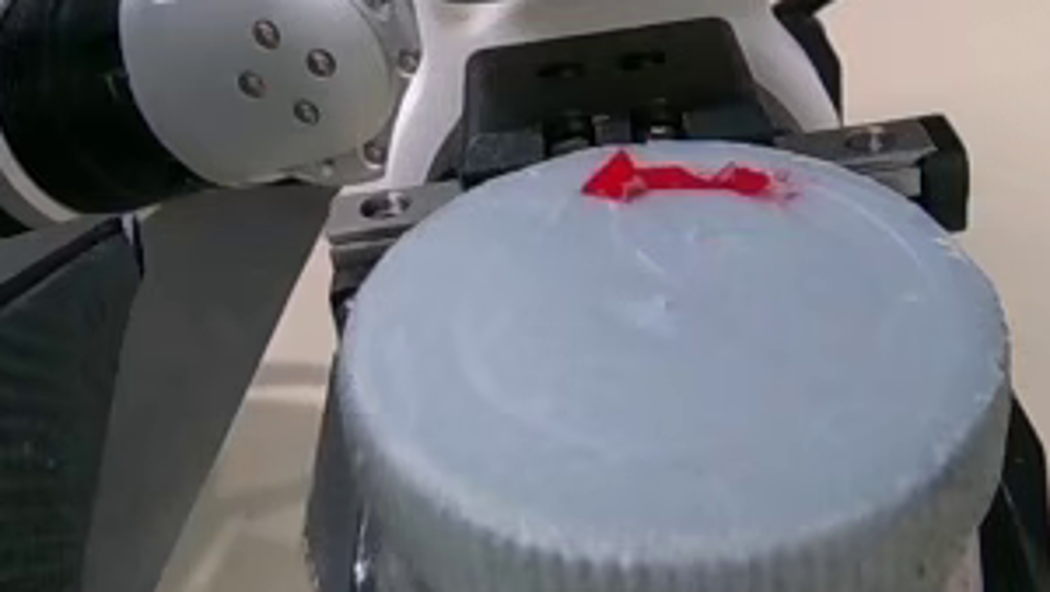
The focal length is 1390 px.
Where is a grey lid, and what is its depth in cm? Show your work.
Position in the image: (691, 422)
Edge pixels: (341, 397), (1006, 397)
Apparent size = 1006 - 341 = 665 px
True size ≈ 4.4 cm
Distance from the camera = focal length · true size / apparent size = 1390 · 4.4 / 665 = 9.2 cm
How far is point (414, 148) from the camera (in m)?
0.195
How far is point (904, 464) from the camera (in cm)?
8.2
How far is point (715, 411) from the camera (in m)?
0.087
